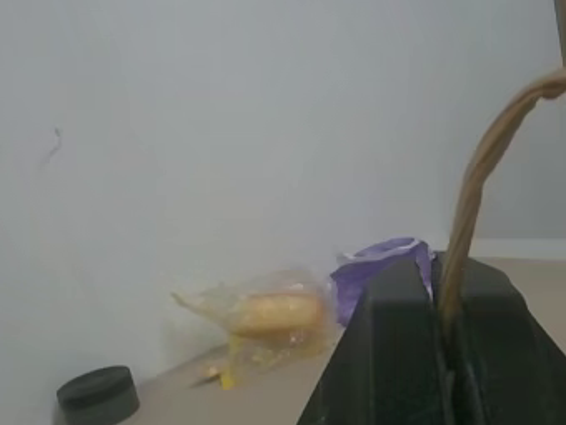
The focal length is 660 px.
For this image, is the surface at (267, 57) less than 100 cm away from the camera?
(A) Yes
(B) No
A
Which one is closer to the lens, the surface at (257, 25) or the surface at (496, 320), in this image?
(A) the surface at (496, 320)
(B) the surface at (257, 25)
A
In this picture, how far from the camera is the surface at (288, 317)?
(A) 45 cm
(B) 66 cm
(C) 97 cm
(D) 31 cm
B
How far does the camera sit from the surface at (225, 295)?
(A) 69 cm
(B) 150 cm
A
how far is the surface at (288, 317) from the surface at (280, 280) in real life
(A) 5 cm
(B) 2 cm
(C) 3 cm
A
Would the surface at (280, 280) be farther from the viewpoint than the surface at (471, 184)?
(A) Yes
(B) No
A
